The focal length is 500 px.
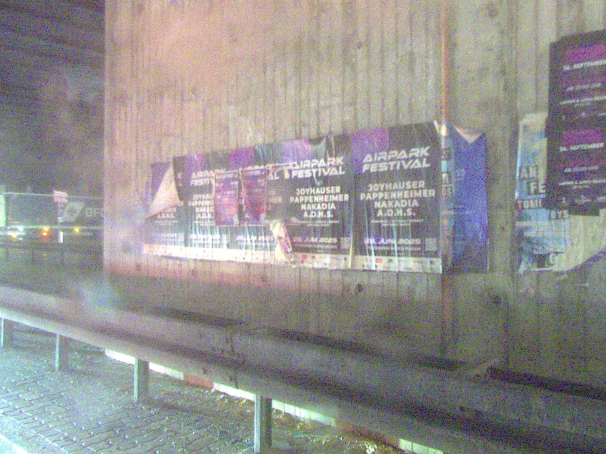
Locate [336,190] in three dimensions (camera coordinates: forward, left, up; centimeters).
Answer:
(325, -22, 23)

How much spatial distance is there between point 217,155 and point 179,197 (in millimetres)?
555

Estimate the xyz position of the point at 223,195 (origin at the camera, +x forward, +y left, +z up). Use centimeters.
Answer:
(387, 61, 24)

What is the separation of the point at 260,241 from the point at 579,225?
209cm

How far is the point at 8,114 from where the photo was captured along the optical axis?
53.5ft

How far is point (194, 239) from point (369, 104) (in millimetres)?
1851

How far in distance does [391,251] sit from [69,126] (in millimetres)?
18353

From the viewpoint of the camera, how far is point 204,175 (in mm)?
4004

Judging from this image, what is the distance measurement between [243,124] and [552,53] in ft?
7.07

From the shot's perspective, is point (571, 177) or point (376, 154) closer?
point (571, 177)

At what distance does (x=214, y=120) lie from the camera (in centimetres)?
398

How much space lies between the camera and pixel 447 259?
273cm

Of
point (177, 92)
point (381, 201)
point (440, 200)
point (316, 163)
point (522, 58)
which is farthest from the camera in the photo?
point (177, 92)

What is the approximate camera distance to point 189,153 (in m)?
4.15

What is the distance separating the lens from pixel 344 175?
10.4ft

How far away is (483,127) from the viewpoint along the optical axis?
2644 mm

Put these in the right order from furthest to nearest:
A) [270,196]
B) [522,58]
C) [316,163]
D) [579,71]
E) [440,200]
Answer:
[270,196] → [316,163] → [440,200] → [522,58] → [579,71]

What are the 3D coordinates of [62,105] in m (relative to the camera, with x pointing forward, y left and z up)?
(15.35, 7.38, 3.64)

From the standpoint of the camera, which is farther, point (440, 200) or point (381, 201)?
point (381, 201)

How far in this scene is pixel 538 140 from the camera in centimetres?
246

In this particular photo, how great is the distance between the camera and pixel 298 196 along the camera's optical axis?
11.1 feet

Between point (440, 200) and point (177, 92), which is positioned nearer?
point (440, 200)

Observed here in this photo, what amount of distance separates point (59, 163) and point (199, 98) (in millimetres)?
32033
